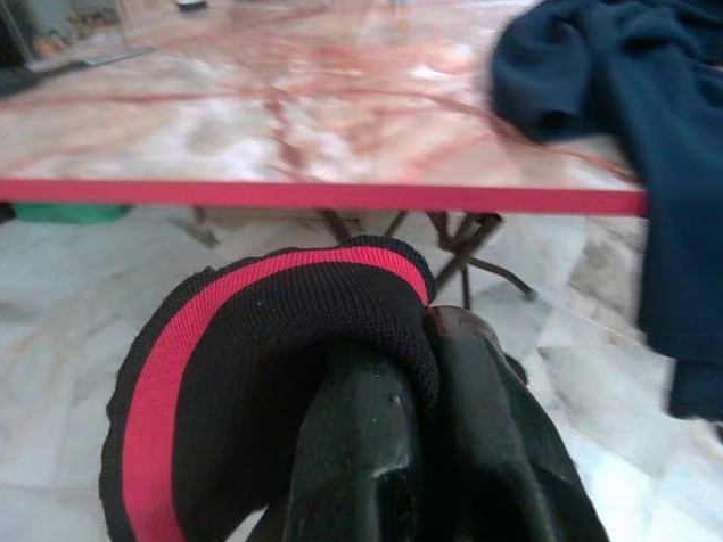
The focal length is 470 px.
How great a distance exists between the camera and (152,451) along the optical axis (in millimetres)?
87

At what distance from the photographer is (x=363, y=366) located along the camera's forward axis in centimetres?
6.6

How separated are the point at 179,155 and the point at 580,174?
22.7 centimetres

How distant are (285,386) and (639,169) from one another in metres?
0.24

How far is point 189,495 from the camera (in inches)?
3.36

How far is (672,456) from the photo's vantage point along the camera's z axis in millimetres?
879

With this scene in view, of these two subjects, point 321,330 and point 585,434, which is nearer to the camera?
point 321,330

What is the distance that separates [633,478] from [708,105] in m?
0.81

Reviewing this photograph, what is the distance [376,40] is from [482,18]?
0.449 feet

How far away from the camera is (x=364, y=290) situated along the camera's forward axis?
77 mm

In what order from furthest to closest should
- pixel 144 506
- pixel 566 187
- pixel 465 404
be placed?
pixel 566 187
pixel 144 506
pixel 465 404

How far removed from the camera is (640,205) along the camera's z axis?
9.36 inches

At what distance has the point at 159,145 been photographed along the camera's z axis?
285 mm

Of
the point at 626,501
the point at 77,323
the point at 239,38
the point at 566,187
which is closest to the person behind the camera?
the point at 566,187

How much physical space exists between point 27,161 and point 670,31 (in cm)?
41.8

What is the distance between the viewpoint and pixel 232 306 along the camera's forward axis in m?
0.09

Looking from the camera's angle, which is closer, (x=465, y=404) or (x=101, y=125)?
(x=465, y=404)

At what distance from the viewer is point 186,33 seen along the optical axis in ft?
1.61

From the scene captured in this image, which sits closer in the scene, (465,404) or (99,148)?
(465,404)

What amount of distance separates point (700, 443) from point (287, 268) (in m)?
1.11

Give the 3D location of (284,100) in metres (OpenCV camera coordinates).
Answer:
(-0.056, -0.122, 0.331)

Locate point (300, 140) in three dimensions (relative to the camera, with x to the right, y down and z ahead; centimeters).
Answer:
(-3.8, -8.0, 28.3)

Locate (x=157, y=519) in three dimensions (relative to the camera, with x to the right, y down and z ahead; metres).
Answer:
(-0.038, 0.046, 0.085)
